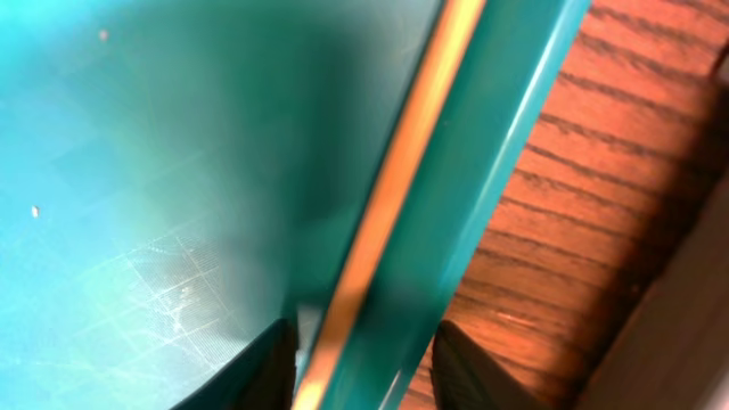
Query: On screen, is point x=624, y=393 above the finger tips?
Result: no
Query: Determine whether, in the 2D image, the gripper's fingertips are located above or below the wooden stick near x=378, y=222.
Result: below
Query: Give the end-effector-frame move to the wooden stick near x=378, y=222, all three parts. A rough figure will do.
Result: right: 0 centimetres, up: 3 centimetres, forward: 1 centimetre
